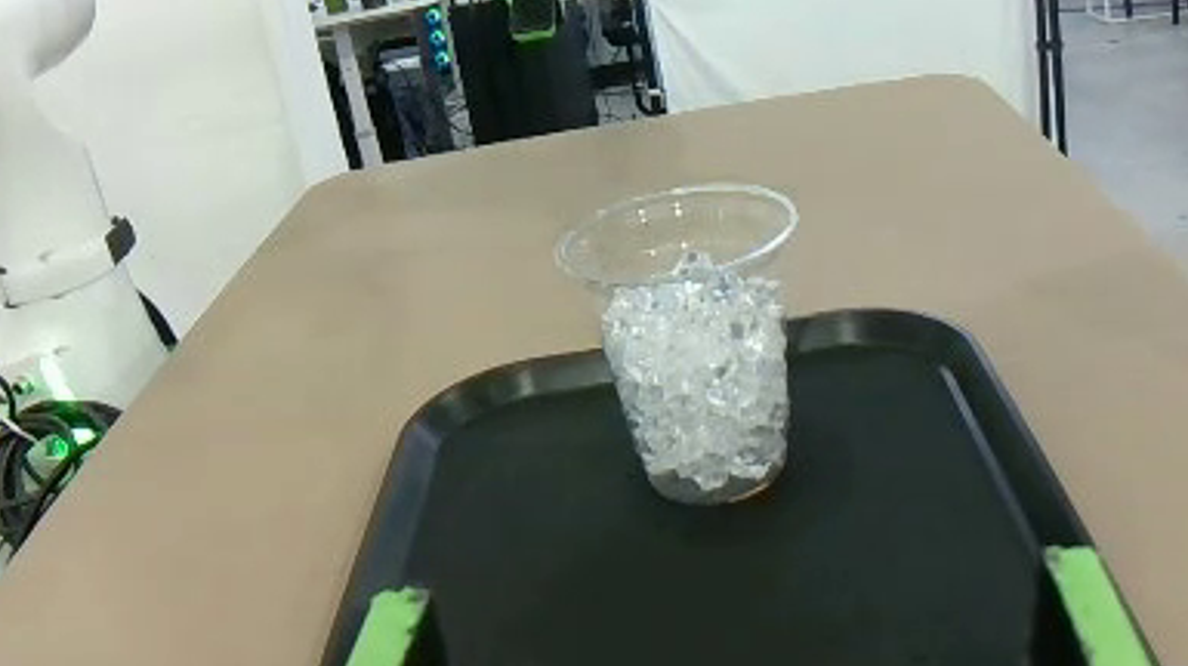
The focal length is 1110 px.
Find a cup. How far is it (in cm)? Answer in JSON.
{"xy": [698, 349], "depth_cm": 39.6}
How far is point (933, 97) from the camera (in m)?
0.90
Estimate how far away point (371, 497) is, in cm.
47.8
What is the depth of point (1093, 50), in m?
4.16
